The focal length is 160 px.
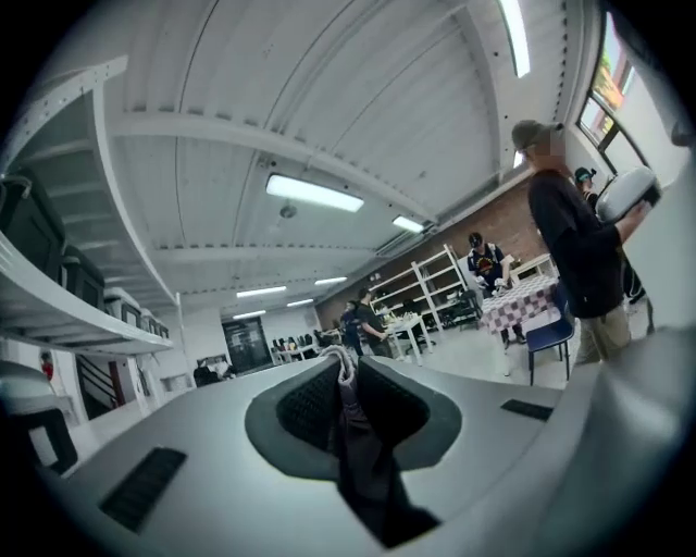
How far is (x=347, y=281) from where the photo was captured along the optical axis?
475.4 centimetres

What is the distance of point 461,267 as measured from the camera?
136.92 inches

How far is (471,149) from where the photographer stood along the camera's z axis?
188.7cm

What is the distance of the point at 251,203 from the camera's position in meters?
1.75

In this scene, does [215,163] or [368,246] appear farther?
[368,246]

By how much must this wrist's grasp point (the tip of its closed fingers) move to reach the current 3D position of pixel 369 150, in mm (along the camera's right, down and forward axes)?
(214, -1525, 1530)

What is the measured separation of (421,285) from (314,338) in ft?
10.77

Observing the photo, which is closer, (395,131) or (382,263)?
(395,131)

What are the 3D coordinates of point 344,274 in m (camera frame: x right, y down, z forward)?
(-0.169, -0.044, 4.602)

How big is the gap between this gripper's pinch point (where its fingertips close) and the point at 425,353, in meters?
3.56

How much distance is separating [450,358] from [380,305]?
8.714 ft

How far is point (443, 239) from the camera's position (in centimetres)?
406.4

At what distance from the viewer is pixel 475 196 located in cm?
319.5

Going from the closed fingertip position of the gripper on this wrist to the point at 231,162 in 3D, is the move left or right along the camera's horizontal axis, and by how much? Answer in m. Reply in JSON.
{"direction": "left", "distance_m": 1.138}

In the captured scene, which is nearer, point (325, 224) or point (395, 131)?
point (395, 131)

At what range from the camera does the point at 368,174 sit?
1958 mm

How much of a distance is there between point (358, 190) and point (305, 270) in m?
2.53

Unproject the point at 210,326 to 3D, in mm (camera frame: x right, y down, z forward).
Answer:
(-3830, 1393, 3593)

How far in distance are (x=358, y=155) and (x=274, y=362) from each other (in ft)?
16.70

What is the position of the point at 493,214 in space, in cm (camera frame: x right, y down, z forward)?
(350.6, -150.8, 313.1)

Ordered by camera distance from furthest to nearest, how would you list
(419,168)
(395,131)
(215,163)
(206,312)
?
(206,312)
(419,168)
(395,131)
(215,163)

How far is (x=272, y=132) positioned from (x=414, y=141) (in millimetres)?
1663

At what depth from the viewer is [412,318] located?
9.482ft

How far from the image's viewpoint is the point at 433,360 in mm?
2528

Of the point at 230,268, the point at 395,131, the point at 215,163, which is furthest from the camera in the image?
the point at 230,268

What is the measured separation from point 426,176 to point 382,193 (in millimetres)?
953

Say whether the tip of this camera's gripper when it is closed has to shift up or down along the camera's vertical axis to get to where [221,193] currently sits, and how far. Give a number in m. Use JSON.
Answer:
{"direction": "up", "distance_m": 0.960}
